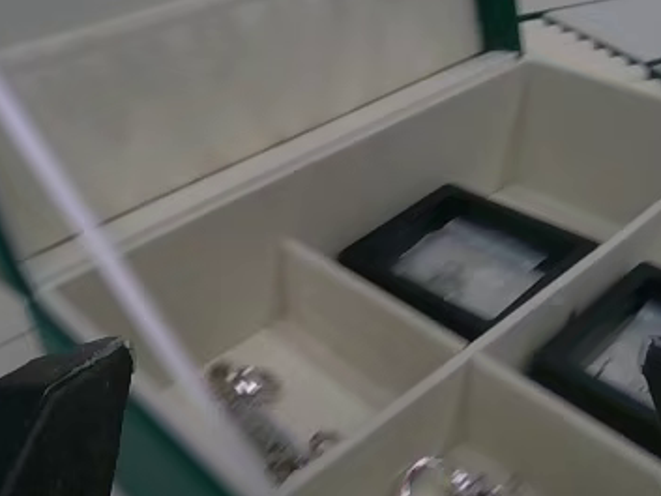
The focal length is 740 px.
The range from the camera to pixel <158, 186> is 23.5 centimetres.
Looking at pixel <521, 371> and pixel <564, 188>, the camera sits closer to pixel <521, 371>.
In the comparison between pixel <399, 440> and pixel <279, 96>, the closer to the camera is pixel <399, 440>.
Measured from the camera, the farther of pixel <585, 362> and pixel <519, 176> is pixel <519, 176>.
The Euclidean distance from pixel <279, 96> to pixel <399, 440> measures 13.0 centimetres.
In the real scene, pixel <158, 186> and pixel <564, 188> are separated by 17.9 centimetres, point to point.
